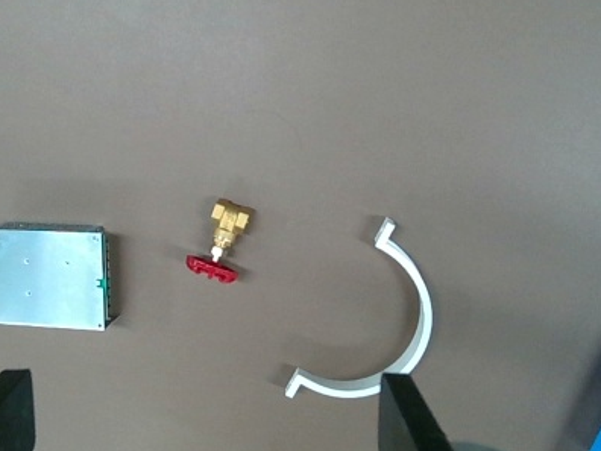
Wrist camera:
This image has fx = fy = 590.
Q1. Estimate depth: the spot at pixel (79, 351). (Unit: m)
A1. Around 0.615 m

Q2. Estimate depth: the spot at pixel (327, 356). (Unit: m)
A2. Around 0.603 m

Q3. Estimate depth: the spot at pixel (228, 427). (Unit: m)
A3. Around 0.623 m

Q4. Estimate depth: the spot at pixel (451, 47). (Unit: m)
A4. Around 0.538 m

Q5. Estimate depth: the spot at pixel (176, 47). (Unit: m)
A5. Around 0.548 m

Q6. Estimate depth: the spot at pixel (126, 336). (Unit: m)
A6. Around 0.609 m

